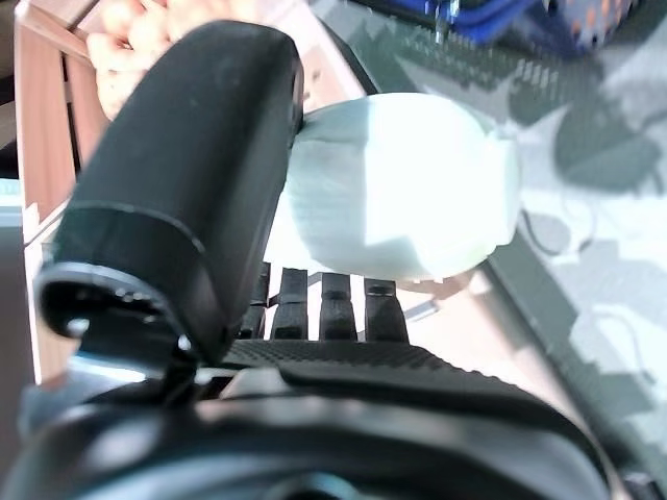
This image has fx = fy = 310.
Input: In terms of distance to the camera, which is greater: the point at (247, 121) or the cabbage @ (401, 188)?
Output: The cabbage @ (401, 188).
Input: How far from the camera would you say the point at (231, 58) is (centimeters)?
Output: 6.7 cm.
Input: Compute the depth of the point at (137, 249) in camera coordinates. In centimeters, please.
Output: 4.9 cm.
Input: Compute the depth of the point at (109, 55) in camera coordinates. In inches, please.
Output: 18.5 in.
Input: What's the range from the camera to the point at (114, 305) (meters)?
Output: 0.051 m.
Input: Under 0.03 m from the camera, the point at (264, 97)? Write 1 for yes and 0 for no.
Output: 0
